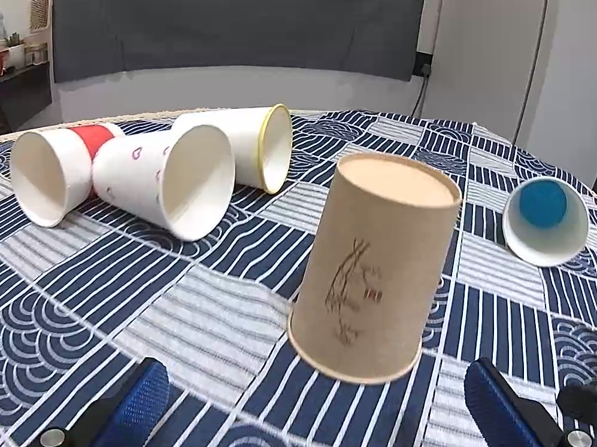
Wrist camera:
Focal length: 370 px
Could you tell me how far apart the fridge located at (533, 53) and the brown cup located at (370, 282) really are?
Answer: The real-world distance between the fridge located at (533, 53) and the brown cup located at (370, 282) is approximately 0.96 meters.
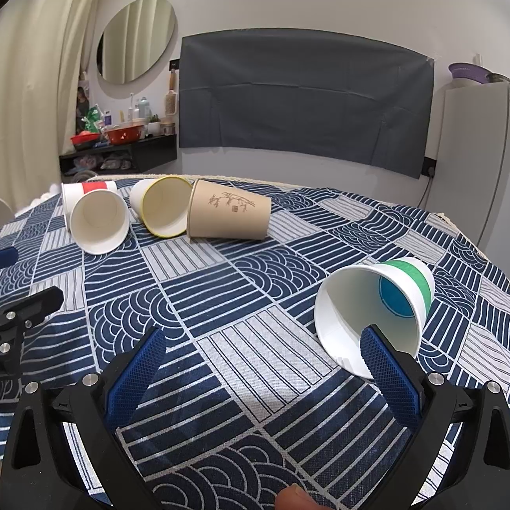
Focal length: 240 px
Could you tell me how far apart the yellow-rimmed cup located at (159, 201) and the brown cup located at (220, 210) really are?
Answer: The real-world distance between the yellow-rimmed cup located at (159, 201) and the brown cup located at (220, 210) is approximately 0.08 meters.
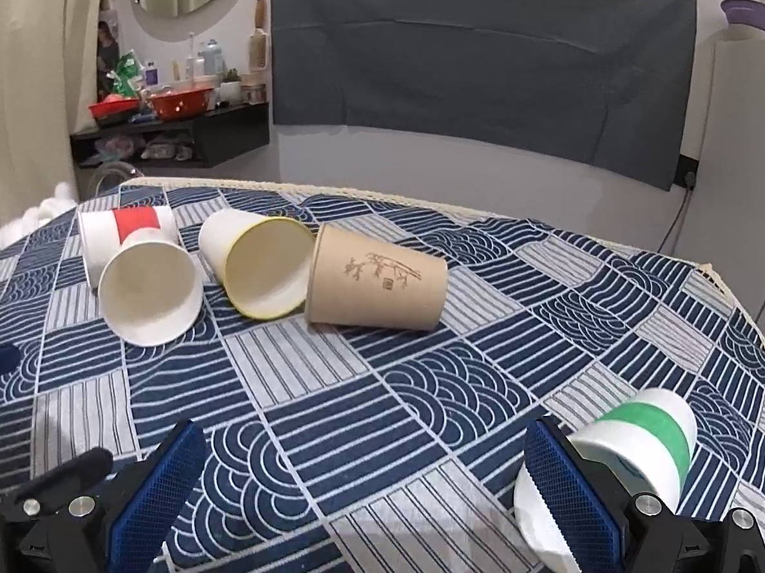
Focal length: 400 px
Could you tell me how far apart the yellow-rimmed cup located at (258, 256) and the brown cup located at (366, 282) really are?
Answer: The real-world distance between the yellow-rimmed cup located at (258, 256) and the brown cup located at (366, 282) is approximately 0.08 meters.
